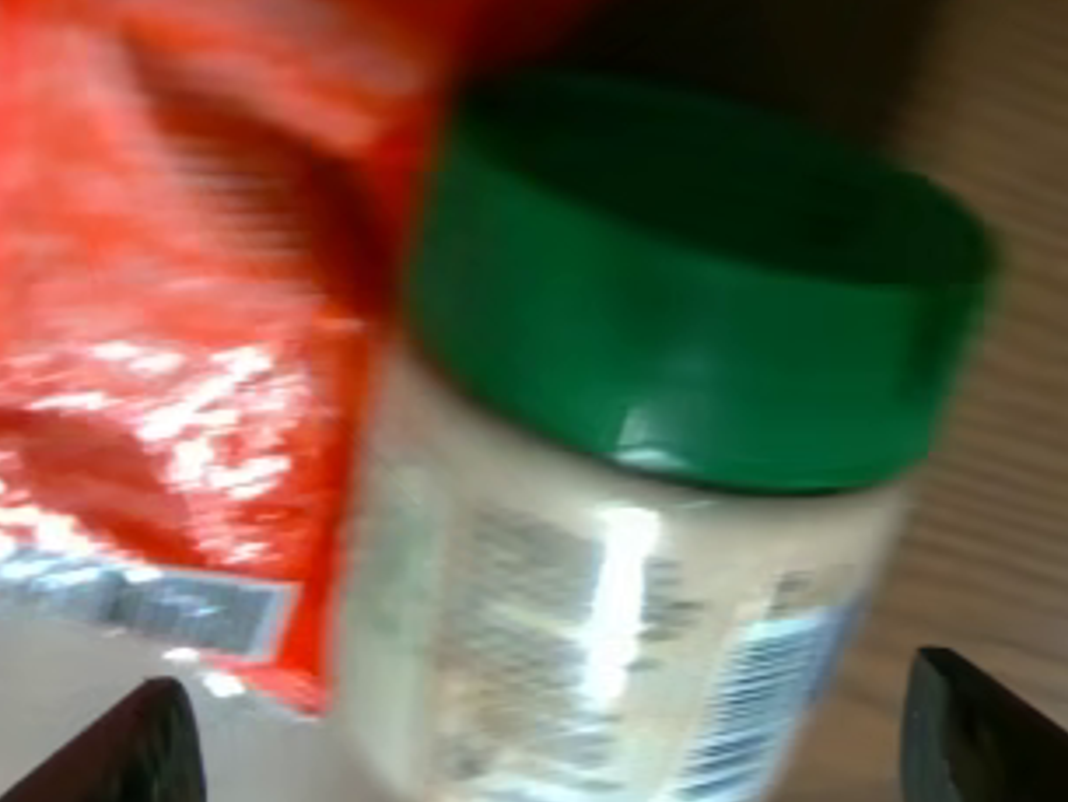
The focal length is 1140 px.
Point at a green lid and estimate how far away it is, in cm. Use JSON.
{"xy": [702, 285], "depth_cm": 10.9}
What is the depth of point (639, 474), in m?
0.115
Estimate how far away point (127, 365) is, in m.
0.138
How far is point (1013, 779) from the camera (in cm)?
7.4
